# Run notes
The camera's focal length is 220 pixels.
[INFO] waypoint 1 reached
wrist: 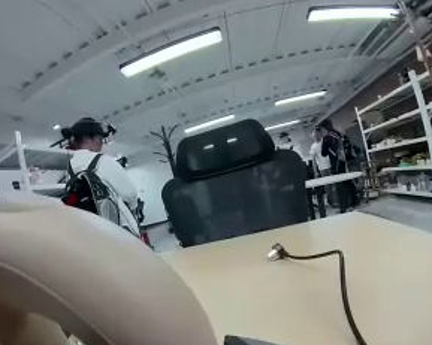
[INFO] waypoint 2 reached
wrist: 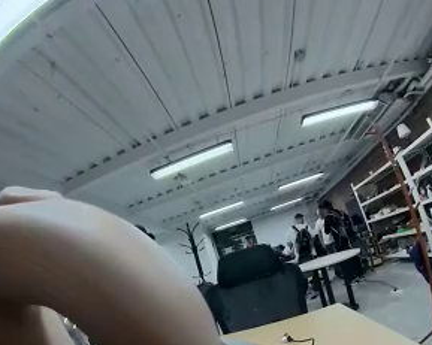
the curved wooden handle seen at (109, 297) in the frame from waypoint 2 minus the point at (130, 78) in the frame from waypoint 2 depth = -1.45 m
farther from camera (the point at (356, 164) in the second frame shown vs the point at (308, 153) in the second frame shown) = the point at (356, 164) in the second frame shown
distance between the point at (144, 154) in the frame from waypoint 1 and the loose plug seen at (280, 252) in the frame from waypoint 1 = 3.61 m
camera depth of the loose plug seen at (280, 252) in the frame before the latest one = 0.32 m
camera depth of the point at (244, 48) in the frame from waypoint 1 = 2.54 m
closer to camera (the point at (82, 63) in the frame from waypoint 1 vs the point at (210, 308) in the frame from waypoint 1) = the point at (210, 308) in the frame from waypoint 1
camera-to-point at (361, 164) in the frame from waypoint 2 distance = 3.80 m
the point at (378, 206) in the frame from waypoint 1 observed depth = 2.77 m
